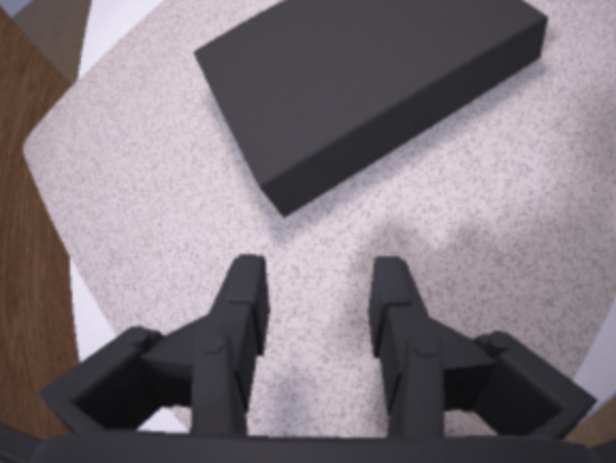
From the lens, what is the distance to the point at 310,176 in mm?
140

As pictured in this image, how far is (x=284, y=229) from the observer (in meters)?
0.154

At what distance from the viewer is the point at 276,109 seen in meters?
0.144

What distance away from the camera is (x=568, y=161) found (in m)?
0.129

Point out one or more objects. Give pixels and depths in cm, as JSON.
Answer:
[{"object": "box", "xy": [363, 67], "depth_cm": 14.0}]

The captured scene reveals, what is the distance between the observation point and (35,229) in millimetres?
551

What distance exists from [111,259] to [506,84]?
20.2cm

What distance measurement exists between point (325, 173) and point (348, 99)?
29mm

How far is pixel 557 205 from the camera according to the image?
0.409ft

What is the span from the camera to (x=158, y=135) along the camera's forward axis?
0.198 m

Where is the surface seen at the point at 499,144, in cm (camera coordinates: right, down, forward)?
(7.7, -3.3, 14.1)

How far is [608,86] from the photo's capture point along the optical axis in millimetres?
133

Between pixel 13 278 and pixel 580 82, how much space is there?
2.174ft

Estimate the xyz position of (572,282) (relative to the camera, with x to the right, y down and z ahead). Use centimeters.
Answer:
(9.1, 2.1, 11.3)
